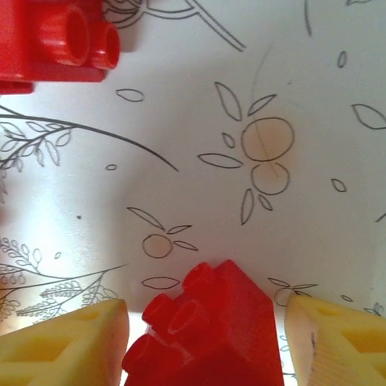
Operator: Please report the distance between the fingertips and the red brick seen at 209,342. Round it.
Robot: 3 centimeters
